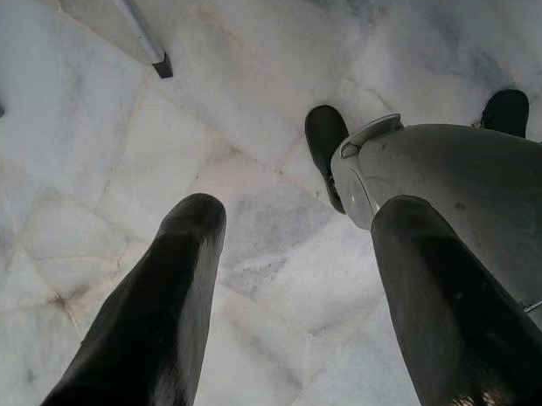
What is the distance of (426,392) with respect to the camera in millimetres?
72

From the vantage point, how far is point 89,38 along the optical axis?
1.861ft

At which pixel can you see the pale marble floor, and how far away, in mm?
(123,166), 626 mm

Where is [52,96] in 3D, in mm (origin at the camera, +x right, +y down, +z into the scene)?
(-377, -185, 596)

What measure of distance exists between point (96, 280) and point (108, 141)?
0.283 metres

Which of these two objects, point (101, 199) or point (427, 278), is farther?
point (101, 199)

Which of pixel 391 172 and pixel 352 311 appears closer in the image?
pixel 391 172

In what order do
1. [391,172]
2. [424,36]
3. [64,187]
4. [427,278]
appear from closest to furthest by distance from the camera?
1. [427,278]
2. [391,172]
3. [424,36]
4. [64,187]

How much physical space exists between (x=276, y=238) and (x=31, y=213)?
469 mm

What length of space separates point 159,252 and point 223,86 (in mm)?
555

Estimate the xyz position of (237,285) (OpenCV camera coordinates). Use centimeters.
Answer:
(-6.5, 15.9, 67.7)

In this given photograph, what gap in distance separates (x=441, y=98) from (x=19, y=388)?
41.43 inches

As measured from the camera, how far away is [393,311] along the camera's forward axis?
9.0 centimetres

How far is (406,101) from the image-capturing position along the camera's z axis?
57.9 cm

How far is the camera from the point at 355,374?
28.16 inches

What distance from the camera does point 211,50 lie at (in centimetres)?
56.7

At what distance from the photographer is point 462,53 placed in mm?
556

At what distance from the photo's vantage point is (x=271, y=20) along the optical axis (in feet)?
1.815
